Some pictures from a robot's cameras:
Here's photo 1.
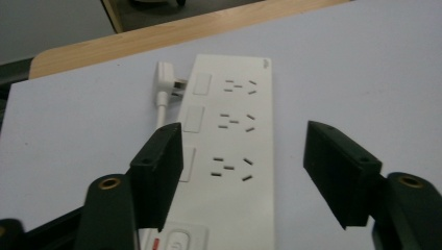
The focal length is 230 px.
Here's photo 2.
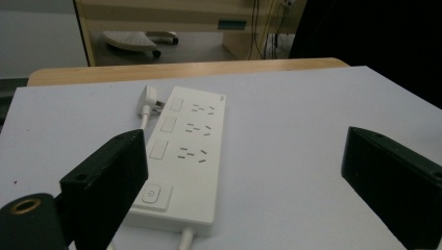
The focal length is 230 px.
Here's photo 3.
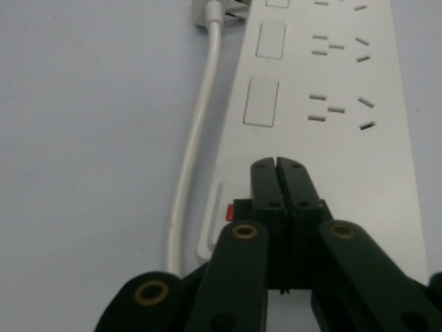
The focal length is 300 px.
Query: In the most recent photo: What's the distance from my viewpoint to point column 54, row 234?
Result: Close to 14.4 cm.
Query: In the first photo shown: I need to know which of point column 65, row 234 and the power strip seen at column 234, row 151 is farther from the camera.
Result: The power strip seen at column 234, row 151 sits farther back.
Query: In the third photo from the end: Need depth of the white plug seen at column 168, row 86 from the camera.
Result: Roughly 22.4 cm.
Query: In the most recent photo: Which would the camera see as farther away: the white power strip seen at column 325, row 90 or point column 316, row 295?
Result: Probably the white power strip seen at column 325, row 90.
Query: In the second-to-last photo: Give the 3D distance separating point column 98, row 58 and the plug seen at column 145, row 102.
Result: They're about 151.9 cm apart.
